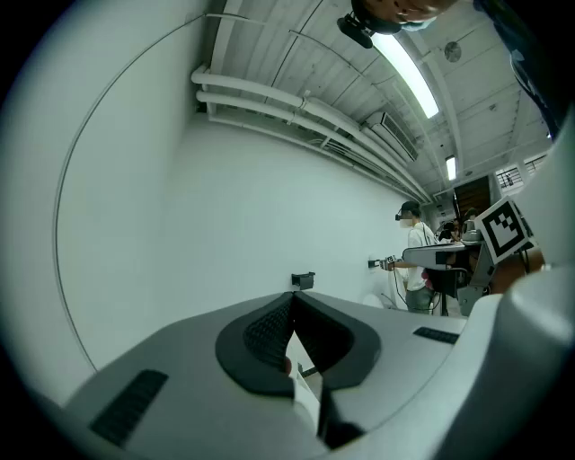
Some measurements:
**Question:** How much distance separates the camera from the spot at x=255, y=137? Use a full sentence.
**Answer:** The distance from the camera to the spot at x=255, y=137 is 1.245 meters.

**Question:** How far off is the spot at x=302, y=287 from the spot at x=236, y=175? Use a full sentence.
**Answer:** distance from the spot at x=236, y=175 to the spot at x=302, y=287 is roughly 1.066 meters

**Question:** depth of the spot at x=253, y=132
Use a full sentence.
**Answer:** The distance between the lens and the spot at x=253, y=132 is 1.249 meters.

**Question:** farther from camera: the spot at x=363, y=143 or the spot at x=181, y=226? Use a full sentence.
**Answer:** Comparing the spot at x=363, y=143 with the spot at x=181, y=226, the object at greater depth is the spot at x=363, y=143.

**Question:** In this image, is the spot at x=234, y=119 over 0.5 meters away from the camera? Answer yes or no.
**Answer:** yes

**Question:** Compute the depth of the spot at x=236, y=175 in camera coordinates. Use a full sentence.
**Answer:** The z-distance from the camera to the spot at x=236, y=175 is 1.070 meters.

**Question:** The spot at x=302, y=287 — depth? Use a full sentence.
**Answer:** The spot at x=302, y=287 sits 1.011 meters from the camera.

